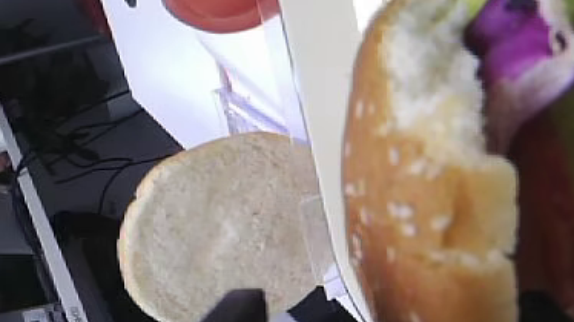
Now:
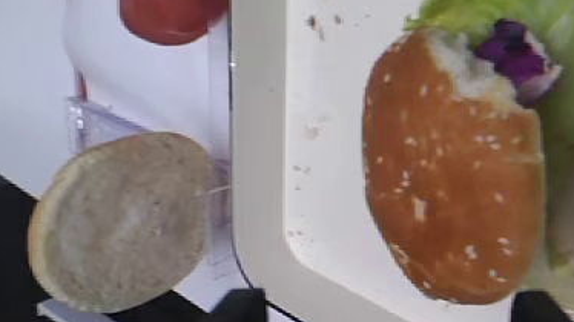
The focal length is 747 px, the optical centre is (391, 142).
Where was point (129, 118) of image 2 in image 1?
[262, 110]
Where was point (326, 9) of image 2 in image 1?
out of view
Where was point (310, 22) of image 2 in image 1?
out of view
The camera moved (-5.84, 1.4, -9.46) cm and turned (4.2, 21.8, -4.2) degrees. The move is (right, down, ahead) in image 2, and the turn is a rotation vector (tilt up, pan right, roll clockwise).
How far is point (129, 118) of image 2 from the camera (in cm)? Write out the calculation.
In image 1: (262, 110)
Lens distortion: small
Corrected for the turn = (262, 110) rotated by (-4.2, -21.8, 4.2) degrees = (-67, 142)
Disparity in x = -67 - 129 = -196 px
Pixels from centre = -67 - 391 = -458 px
Depth = (focal length × move right - pixels from centre × move ahead) / disparity = (747 × (-5.84) - (-458) × (-9.46)) / (-196) = (-4362.48 - 4332.68) / (-196) = -8695.16 / (-196) = 44.4 cm
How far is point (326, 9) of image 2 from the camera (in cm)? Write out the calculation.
In image 1: out of view, so can't triangulate
Depth ≈ 31.3 cm
